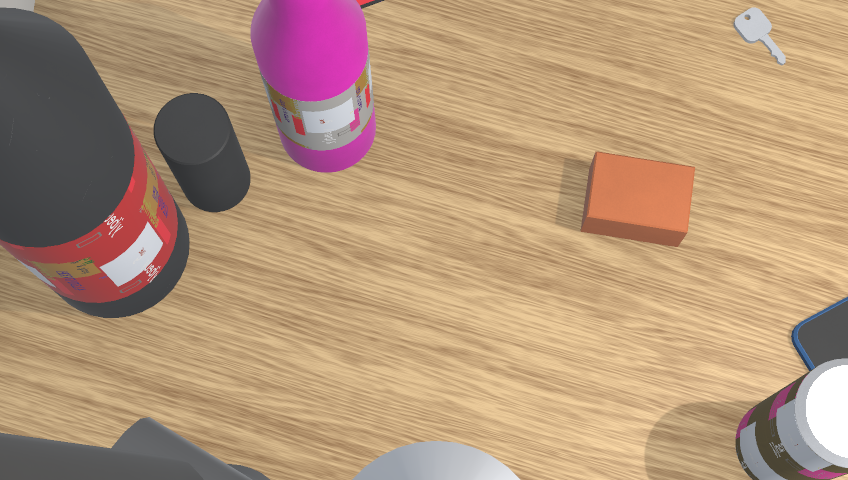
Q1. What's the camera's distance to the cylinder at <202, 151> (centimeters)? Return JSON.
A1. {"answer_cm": 70.9}

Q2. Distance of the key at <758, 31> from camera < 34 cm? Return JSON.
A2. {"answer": false}

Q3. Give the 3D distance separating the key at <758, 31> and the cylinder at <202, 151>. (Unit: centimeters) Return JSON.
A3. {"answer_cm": 35.8}

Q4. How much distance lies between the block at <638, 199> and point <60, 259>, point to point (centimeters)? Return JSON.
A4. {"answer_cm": 32.7}

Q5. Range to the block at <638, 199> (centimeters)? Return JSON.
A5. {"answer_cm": 75.9}

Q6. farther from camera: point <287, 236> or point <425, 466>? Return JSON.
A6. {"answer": "point <287, 236>"}

